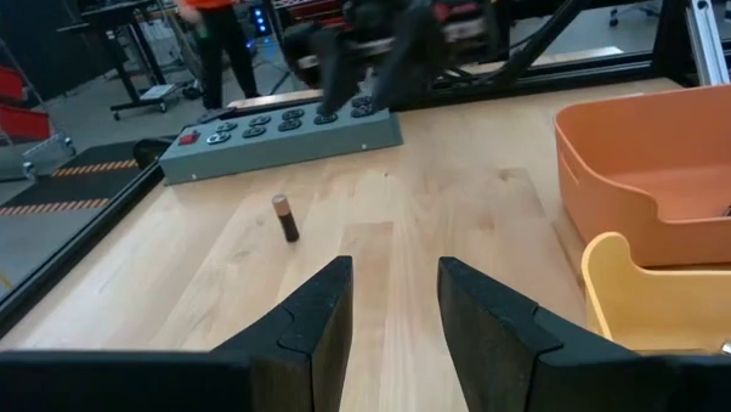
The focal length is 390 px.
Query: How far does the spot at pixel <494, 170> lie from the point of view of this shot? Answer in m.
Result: The depth is 0.44m.
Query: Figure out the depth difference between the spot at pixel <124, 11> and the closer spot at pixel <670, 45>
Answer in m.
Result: It's 3.30m farther away.
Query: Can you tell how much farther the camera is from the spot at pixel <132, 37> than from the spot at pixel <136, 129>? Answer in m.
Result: Just about 0.61m.
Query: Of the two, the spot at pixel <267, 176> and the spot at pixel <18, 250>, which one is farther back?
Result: That would be the spot at pixel <18, 250>.
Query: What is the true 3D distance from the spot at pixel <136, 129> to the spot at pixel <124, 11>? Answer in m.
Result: approx 1.16m
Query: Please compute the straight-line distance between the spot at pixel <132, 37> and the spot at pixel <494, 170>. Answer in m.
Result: Roughly 5.31m in a straight line.
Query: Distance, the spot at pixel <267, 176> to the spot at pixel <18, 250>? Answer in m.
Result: Straight line: 2.59m.
